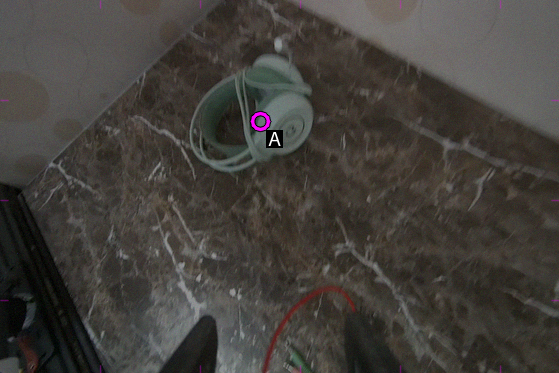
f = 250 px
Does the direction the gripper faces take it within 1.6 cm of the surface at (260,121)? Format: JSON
{"value": false}

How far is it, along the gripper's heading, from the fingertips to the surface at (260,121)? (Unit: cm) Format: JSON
{"value_cm": 31.8}

